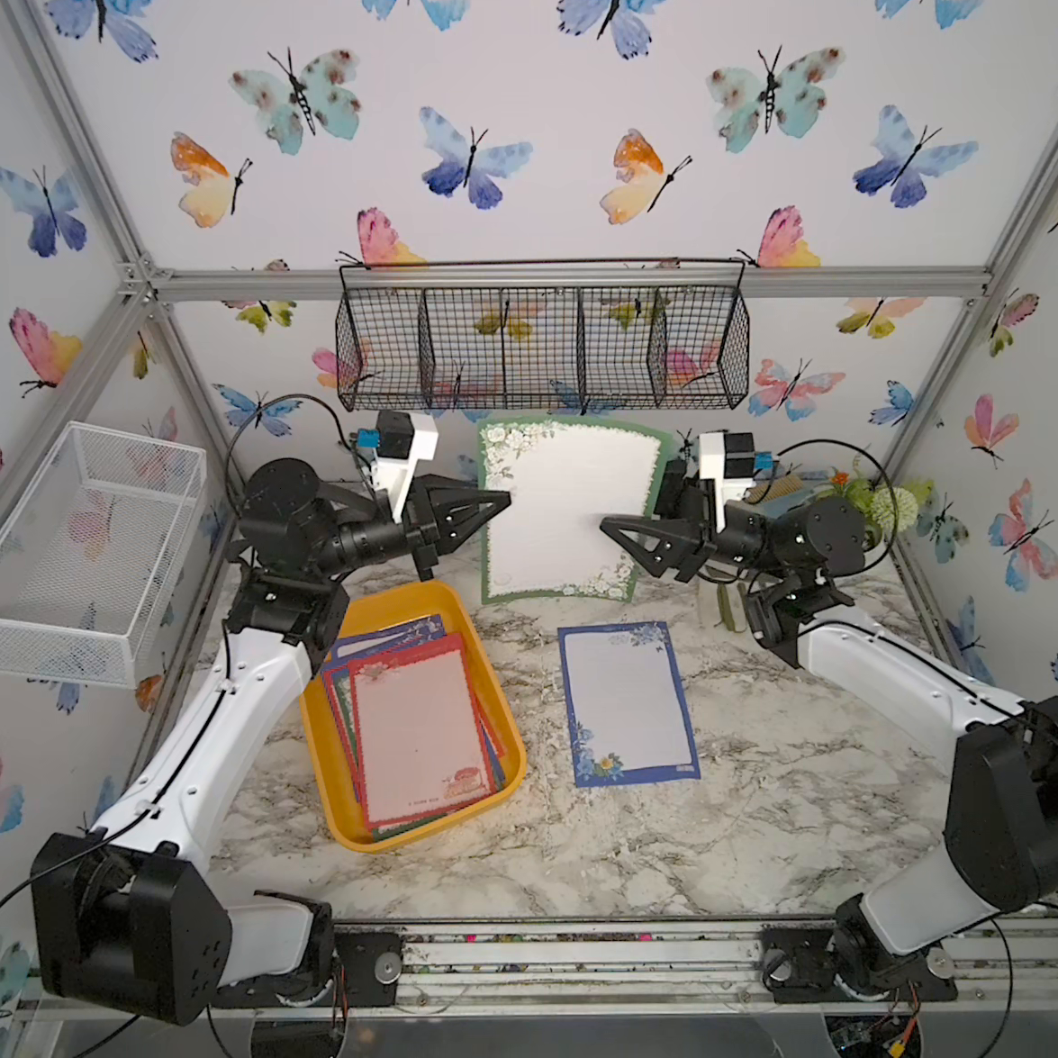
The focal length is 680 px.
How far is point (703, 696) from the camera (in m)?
0.97
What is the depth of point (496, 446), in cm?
59.4
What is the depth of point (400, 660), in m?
0.99
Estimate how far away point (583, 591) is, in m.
0.76
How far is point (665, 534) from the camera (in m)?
0.61
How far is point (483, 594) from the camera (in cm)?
73.6
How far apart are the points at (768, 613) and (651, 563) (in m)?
0.12
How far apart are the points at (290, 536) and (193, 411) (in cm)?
71.4
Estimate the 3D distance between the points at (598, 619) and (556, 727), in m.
0.19
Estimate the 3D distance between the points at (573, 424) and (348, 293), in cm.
52.3
